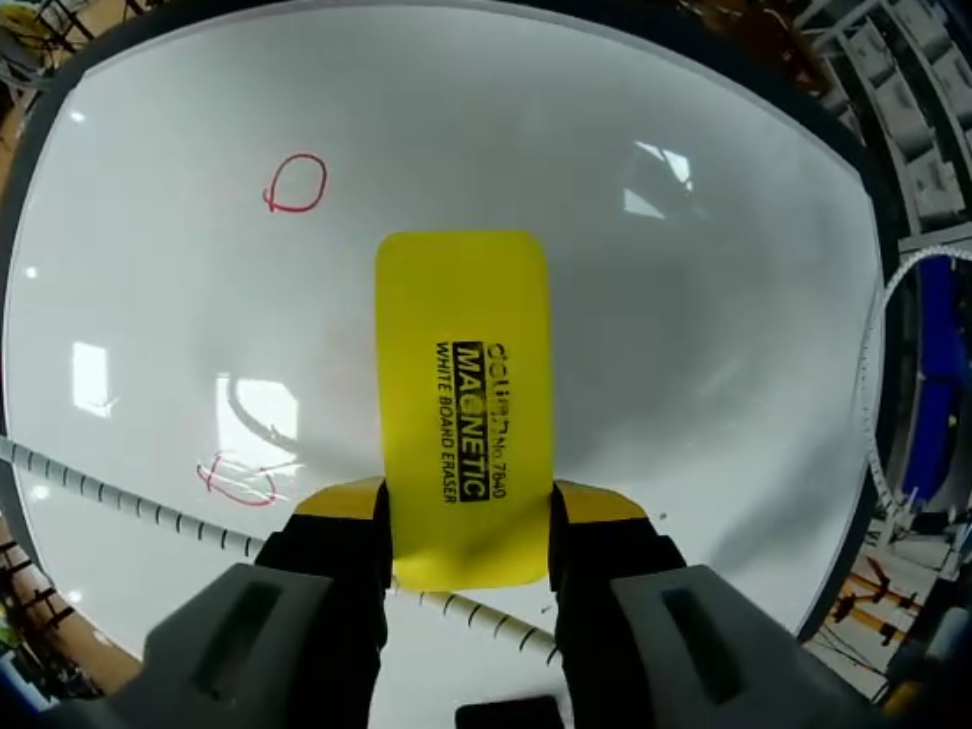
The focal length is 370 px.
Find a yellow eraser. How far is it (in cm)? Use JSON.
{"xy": [463, 324], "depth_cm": 9.5}
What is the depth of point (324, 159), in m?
0.164
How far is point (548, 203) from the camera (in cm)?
17.1
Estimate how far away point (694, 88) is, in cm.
18.4
